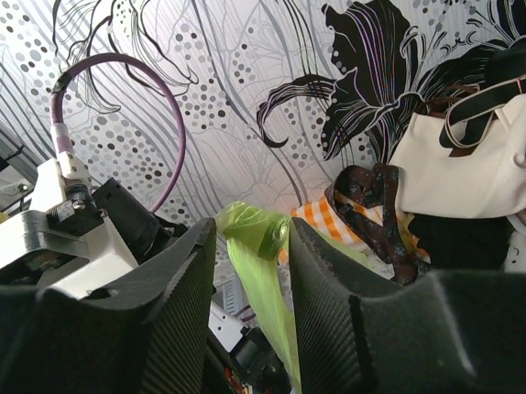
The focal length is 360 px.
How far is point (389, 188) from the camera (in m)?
0.729
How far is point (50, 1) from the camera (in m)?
0.559
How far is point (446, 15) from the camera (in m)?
0.666
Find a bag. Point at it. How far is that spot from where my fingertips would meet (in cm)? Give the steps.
Where the fingertips would meet: at (250, 223), depth ~ 14.9 cm
Bag: at (492, 182), depth ~ 57.2 cm
Forward = object depth - fingertip depth = 57.2 - 14.9 = 42.3 cm
Right of the fingertips ~ 39.3 cm
Down from the fingertips ~ -1.2 cm
Straight-line distance = sqrt(forward**2 + right**2 + down**2) = sqrt(42.3**2 + 39.3**2 + (-1.2)**2) = 57.8 cm
